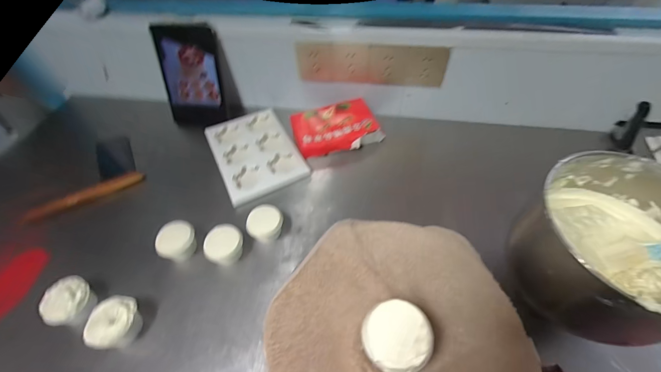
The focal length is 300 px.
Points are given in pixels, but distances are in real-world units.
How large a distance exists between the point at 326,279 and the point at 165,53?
24.43 inches

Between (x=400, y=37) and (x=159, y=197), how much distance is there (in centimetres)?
76.0

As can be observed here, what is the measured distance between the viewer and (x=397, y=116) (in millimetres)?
792

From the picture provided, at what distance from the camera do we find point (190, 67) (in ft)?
2.285

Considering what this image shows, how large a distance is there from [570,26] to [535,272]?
542 millimetres

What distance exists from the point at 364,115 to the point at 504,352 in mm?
550

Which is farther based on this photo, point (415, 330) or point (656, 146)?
point (656, 146)

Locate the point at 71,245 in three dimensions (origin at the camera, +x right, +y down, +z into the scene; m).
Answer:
(-0.544, 0.124, 0.636)

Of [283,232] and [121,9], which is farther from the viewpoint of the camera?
[121,9]

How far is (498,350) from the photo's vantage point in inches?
13.39

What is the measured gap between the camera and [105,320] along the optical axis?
0.446 metres

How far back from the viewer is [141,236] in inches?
30.57

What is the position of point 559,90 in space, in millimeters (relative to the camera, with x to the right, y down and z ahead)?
(543, -227, 718)

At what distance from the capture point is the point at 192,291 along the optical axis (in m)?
0.524

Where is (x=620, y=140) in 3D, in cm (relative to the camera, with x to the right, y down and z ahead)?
(65.3, -10.3, 68.2)

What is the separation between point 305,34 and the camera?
0.667 metres

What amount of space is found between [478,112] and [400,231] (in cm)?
47.1

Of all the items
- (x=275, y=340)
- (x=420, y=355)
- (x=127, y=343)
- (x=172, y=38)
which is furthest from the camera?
(x=172, y=38)

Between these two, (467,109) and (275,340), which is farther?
(467,109)

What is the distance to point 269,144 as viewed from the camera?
28.27 inches

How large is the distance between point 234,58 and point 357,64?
0.965 feet

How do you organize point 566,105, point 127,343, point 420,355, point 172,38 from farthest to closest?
point 566,105
point 172,38
point 127,343
point 420,355

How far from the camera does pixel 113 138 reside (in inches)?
41.07
